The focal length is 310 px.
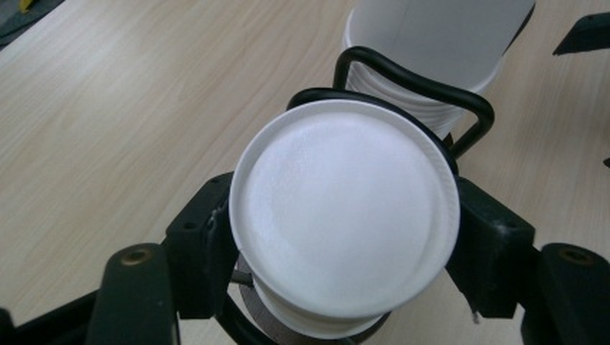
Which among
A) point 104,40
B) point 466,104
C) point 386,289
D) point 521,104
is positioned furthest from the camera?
point 104,40

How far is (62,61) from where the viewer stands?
281 mm

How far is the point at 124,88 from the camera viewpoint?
0.888 ft

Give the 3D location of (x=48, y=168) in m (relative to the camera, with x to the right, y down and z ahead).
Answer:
(-0.200, -0.003, 0.241)

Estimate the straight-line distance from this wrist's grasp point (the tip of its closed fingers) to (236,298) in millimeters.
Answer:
132

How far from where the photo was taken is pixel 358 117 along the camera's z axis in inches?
3.26

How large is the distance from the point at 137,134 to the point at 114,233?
0.081 m

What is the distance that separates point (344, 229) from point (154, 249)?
1.68 inches

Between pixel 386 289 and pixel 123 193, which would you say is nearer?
pixel 386 289

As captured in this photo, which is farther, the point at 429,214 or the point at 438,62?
the point at 438,62

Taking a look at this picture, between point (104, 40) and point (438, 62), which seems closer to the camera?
point (438, 62)

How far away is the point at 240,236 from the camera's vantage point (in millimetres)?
73

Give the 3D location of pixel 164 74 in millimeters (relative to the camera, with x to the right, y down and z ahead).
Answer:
(-126, -89, 278)

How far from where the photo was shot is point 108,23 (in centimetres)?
30.0

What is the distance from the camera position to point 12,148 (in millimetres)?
247

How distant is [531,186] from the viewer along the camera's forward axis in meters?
0.238

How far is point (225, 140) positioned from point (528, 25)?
12.13 inches

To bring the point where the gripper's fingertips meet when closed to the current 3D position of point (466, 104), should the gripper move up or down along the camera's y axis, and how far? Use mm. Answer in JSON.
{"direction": "up", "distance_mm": 33}

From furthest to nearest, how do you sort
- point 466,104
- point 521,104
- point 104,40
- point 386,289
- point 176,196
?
point 104,40
point 521,104
point 176,196
point 466,104
point 386,289

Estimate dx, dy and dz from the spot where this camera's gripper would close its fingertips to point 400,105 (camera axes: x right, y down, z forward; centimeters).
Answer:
(3.3, -3.8, 2.7)

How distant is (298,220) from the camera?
7.4cm

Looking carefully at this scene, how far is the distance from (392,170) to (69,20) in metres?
0.366

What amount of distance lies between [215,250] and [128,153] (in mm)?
212

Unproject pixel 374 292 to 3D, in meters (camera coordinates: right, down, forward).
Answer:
(0.015, 0.026, 0.068)

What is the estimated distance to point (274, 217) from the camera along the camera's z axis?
75mm

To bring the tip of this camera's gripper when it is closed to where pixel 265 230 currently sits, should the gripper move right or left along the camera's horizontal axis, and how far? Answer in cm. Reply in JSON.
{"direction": "left", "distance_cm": 1.9}

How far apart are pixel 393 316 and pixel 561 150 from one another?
0.193 m
